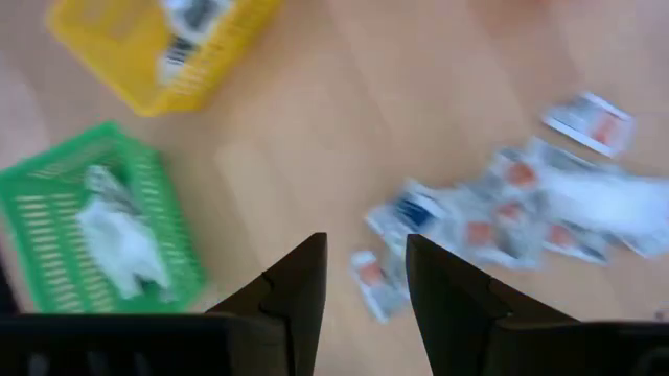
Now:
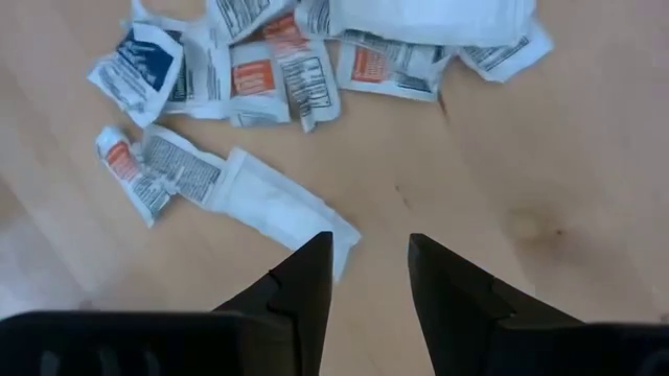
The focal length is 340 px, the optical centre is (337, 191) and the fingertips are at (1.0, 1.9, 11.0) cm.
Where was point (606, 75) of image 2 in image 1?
out of view
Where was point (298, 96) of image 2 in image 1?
[510, 248]
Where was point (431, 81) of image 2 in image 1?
[603, 253]
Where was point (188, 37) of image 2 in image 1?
[442, 202]
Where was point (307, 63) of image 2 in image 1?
[514, 227]
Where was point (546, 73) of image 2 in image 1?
out of view
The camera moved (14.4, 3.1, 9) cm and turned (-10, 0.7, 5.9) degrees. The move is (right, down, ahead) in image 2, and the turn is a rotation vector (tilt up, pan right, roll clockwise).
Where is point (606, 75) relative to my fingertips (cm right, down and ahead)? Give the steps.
Match in image 1: out of view, so can't triangulate
Depth ~ 14.5 cm
Right of the camera ~ 11.7 cm
Down from the camera ~ -5.0 cm
From the fingertips = (right, down, depth) - fingertips = (11.7, -5.0, 14.5) - (1.0, 1.9, 11.0) = (10.7, -6.9, 3.5) cm
Between the fingers? no
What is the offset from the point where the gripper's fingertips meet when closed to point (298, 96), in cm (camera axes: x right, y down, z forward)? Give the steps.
Match in image 1: (510, 248)
Lens distortion: small
Corrected for the turn = (510, 248) rotated by (10, -0.7, -5.9) degrees = (505, 171)
Parallax in x = 505 - 298 = 207 px
Pixels from centre = 505 - 337 = 168 px
Depth = (focal length * move right - pixels from centre * move ahead) / parallax = (340 * 14.4 - 168 * 9) / 207 = (4896 - 1512) / 207 = 3384 / 207 = 16.3 cm
Right of the camera = (x - centre x) * depth / focal length = (298 - 337) * 16.3 / 340 = -1.9 cm
Down from the camera = (y - centre y) * depth / focal length = (96 - 191) * 16.3 / 340 = -4.6 cm
From the fingertips = (right, down, depth) - fingertips = (-1.9, -4.6, 16.3) - (1.0, 1.9, 11.0) = (-2.9, -6.5, 5.3) cm
Between the fingers? no
